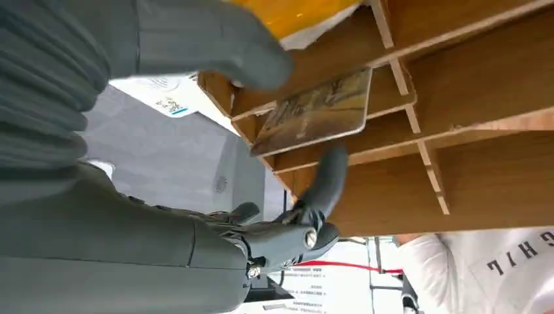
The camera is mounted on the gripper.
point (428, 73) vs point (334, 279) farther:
point (334, 279)
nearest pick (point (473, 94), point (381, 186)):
point (473, 94)
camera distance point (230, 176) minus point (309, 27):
120 cm
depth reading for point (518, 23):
14 cm
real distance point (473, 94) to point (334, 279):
496 cm
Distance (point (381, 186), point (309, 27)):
14 cm
